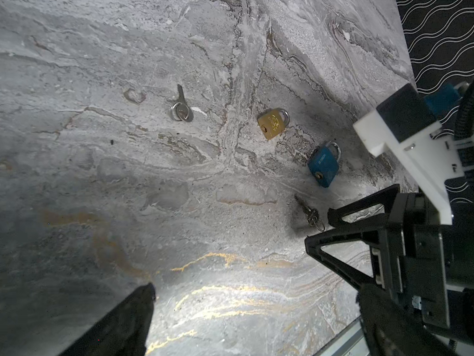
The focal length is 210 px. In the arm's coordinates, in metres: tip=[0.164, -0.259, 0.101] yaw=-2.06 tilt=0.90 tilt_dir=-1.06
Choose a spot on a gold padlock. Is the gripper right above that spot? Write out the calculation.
Gold padlock: at (273, 123)
Going straight down, the gripper lands at: (188, 273)
Offset right in the image ≈ 0.076 m
Offset up in the image ≈ 0.134 m
Image right, in the arm's axes = (cos(yaw), sin(yaw)) = (cos(-2.06), sin(-2.06)) = (-0.470, -0.883)
Image up, in the arm's axes = (-sin(yaw), cos(yaw)) = (0.883, -0.470)
Move = offset right · image right + offset up · image up = 0.076 · (-0.470, -0.883) + 0.134 · (0.883, -0.470) = (0.083, -0.130) m
New position = tip + move = (0.164, -0.259) + (0.083, -0.130) = (0.247, -0.389) m
Distance to move = √(0.083² + (-0.130)²) = 0.154 m
Lined up (within 0.02 m)? 0.154 ≥ 0.02, so no
